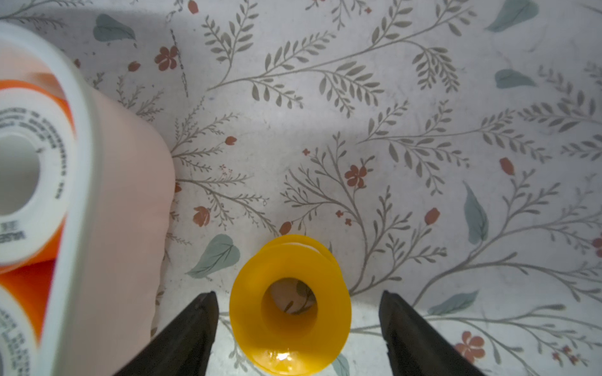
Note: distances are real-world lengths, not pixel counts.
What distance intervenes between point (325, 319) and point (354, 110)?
0.108m

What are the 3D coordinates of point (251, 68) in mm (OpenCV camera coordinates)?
(-32, -72, 137)

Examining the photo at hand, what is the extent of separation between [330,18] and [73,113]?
0.140 metres

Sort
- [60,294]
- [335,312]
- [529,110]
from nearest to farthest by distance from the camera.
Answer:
[60,294]
[335,312]
[529,110]

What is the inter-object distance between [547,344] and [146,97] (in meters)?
0.272

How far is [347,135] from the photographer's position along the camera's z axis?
0.131 metres

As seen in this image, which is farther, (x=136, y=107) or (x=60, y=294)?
(x=136, y=107)

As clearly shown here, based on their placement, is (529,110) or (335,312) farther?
(529,110)

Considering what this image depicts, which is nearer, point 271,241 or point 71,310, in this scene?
point 71,310

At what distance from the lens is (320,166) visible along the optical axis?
0.131m

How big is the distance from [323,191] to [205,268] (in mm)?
84

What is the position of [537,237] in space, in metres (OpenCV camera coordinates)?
(0.132, 0.026, 0.122)

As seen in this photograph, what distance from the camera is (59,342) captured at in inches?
2.60

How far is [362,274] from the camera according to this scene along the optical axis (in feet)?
0.412

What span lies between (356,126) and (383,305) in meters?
0.095

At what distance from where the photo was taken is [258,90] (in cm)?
13.6

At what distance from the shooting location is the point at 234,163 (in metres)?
0.133

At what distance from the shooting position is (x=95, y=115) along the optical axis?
0.237 feet

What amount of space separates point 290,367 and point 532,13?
230 mm

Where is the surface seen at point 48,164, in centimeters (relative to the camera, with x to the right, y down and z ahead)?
(-10.2, -0.9, 8.5)

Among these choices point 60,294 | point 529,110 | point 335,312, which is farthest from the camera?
point 529,110

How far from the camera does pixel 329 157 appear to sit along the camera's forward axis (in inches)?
5.15

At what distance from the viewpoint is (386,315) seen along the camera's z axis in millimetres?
100
